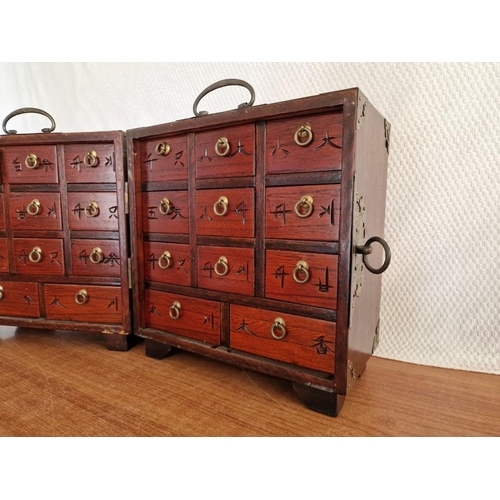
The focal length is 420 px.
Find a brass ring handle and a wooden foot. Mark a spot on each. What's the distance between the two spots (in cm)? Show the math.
Brass ring handle: at (368, 251), depth ≈ 36.6 cm
Wooden foot: at (320, 399), depth ≈ 38.9 cm
Offset across the image ≈ 14.1 cm
Depth offset = 38.9 - 36.6 = 2.3 cm
Distance = sqrt(offset across the image^2 + depth offset^2) = sqrt(14.1^2 + 2.3^2) = 14.3 cm
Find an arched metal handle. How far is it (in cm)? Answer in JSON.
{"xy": [224, 85], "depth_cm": 43.3}
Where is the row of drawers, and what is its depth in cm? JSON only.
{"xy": [245, 328], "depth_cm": 42.6}
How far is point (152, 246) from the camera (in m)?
0.490
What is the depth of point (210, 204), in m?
0.437
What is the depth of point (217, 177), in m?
0.430
